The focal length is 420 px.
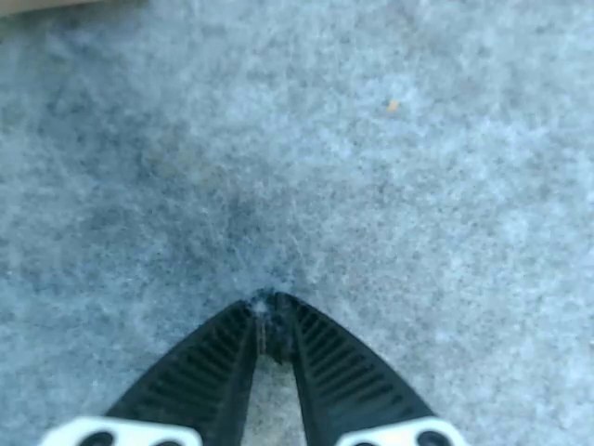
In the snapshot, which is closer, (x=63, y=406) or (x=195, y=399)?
(x=195, y=399)

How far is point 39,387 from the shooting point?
122 mm

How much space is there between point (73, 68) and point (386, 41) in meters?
0.083

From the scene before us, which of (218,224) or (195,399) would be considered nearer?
(195,399)

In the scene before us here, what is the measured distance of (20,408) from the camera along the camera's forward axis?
0.397 feet

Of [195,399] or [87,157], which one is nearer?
[195,399]

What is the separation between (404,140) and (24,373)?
4.91 inches

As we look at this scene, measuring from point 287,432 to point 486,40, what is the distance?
0.402ft

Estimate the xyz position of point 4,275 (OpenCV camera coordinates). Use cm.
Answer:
(-8.3, 1.4, 11.4)

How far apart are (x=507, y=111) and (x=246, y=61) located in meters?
0.071

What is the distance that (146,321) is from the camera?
0.393 feet

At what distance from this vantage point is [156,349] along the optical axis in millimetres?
120

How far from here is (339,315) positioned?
11.9 cm

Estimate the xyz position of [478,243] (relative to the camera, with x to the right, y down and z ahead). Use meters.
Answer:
(0.047, 0.006, 0.115)

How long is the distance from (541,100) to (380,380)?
8.5 centimetres

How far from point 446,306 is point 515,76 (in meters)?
0.065

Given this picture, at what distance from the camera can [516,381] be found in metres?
0.120

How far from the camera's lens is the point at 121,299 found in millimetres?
119

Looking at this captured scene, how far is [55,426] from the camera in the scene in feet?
0.404

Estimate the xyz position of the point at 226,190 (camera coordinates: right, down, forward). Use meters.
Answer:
(-0.022, -0.009, 0.115)

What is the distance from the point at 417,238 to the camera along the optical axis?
0.379 feet
